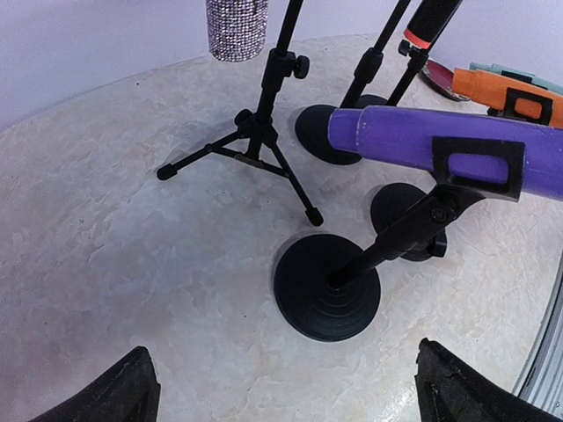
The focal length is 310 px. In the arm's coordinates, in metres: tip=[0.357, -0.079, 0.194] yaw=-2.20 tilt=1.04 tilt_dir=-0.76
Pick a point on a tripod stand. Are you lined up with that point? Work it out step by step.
Tripod stand: pixel (255, 127)
Spot straight below the gripper: (239, 380)
Gap right in the image ≈ -0.003 m
Gap up in the image ≈ 0.232 m
Image right, in the arm's axes = (cos(yaw), sin(yaw)) = (cos(-2.20), sin(-2.20)) = (-0.589, -0.808)
Image up, in the arm's axes = (-sin(yaw), cos(yaw)) = (0.808, -0.589)
Move = gap right × image right + gap up × image up = -0.003 × (-0.589, -0.808) + 0.232 × (0.808, -0.589) = (0.189, -0.134) m
Target = tip + move = (0.357, -0.079) + (0.189, -0.134) = (0.546, -0.213) m
Distance to move = √(0.189² + (-0.134)²) = 0.232 m
Lined up (within 0.02 m)? 0.232 ≥ 0.02, so no
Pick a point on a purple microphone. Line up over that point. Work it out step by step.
Purple microphone: pixel (393, 135)
Spot straight below the gripper: (239, 380)
Gap right in the image ≈ 0.054 m
Gap up in the image ≈ 0.102 m
Image right, in the arm's axes = (cos(yaw), sin(yaw)) = (cos(-2.20), sin(-2.20)) = (-0.589, -0.808)
Image up, in the arm's axes = (-sin(yaw), cos(yaw)) = (0.808, -0.589)
Move = gap right × image right + gap up × image up = 0.054 × (-0.589, -0.808) + 0.102 × (0.808, -0.589) = (0.051, -0.104) m
Target = tip + move = (0.357, -0.079) + (0.051, -0.104) = (0.408, -0.183) m
Distance to move = √(0.051² + (-0.104)²) = 0.116 m
Lined up to begin with (within 0.02 m)? 0.116 ≥ 0.02, so no
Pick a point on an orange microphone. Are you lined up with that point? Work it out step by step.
Orange microphone: pixel (522, 100)
Spot straight below the gripper: (239, 380)
Gap right in the image ≈ 0.203 m
Gap up in the image ≈ 0.175 m
Image right, in the arm's axes = (cos(yaw), sin(yaw)) = (cos(-2.20), sin(-2.20)) = (-0.589, -0.808)
Image up, in the arm's axes = (-sin(yaw), cos(yaw)) = (0.808, -0.589)
Move = gap right × image right + gap up × image up = 0.203 × (-0.589, -0.808) + 0.175 × (0.808, -0.589) = (0.022, -0.267) m
Target = tip + move = (0.357, -0.079) + (0.022, -0.267) = (0.379, -0.346) m
Distance to move = √(0.022² + (-0.267)²) = 0.268 m
Lined up (within 0.02 m)? 0.268 ≥ 0.02, so no
